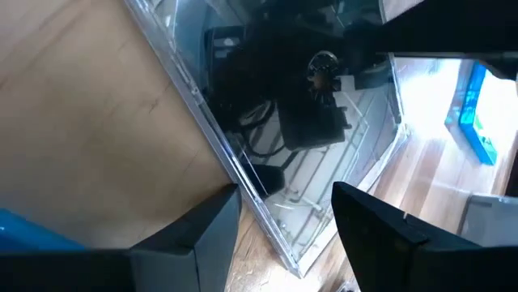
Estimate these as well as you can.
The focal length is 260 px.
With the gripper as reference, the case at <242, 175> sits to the left.
